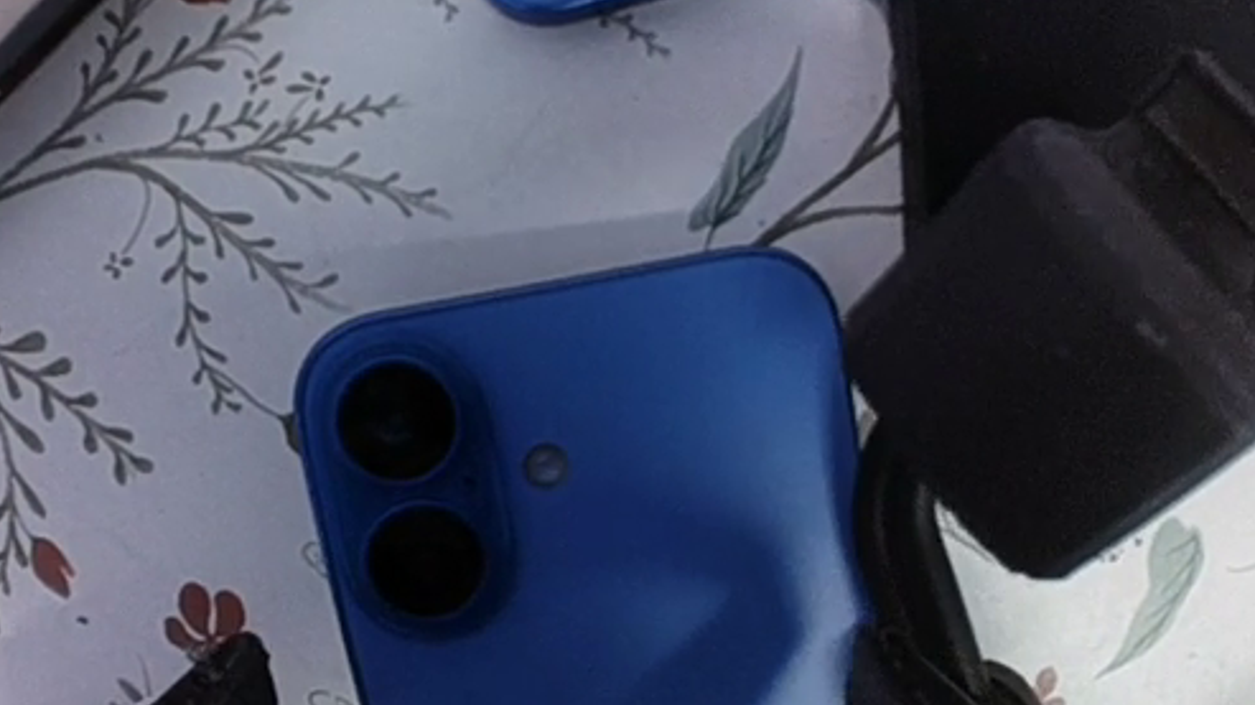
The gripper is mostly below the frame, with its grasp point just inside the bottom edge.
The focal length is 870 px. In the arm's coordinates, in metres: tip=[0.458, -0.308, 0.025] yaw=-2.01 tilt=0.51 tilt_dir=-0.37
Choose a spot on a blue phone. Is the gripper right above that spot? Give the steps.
Blue phone: at (581, 484)
Spot straight below the gripper: (565, 662)
Gap right in the picture ≈ 0.002 m
Gap up in the picture ≈ 0.023 m
Picture right, in the arm's axes = (cos(yaw), sin(yaw)) = (cos(-2.01), sin(-2.01)) = (-0.425, -0.905)
Picture up, in the arm's axes = (-sin(yaw), cos(yaw)) = (0.905, -0.425)
Move = gap right × picture right + gap up × picture up = 0.002 × (-0.425, -0.905) + 0.023 × (0.905, -0.425) = (0.020, -0.012) m
Goal = tip + move = (0.458, -0.308) + (0.020, -0.012) = (0.478, -0.320) m
Length of the move = √(0.020² + (-0.012)²) = 0.023 m
Lined up (within 0.02 m)? 0.023 ≥ 0.02, so no
